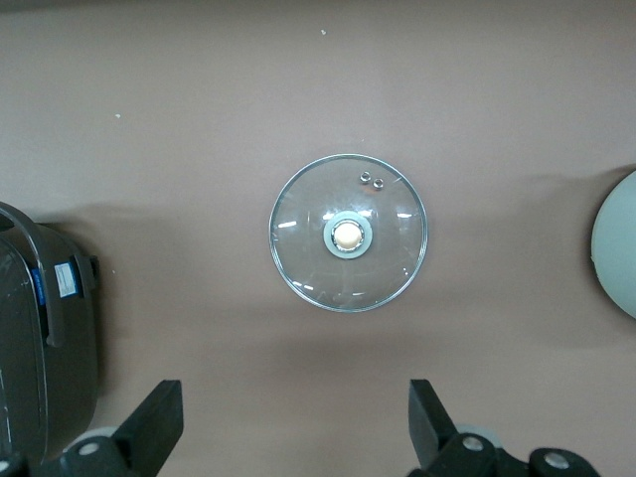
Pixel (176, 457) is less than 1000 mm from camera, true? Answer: yep
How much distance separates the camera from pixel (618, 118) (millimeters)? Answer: 554 mm
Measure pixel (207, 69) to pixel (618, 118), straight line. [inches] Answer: 24.0 in
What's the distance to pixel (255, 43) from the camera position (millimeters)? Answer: 572 mm
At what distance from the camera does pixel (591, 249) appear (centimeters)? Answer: 55.4 cm
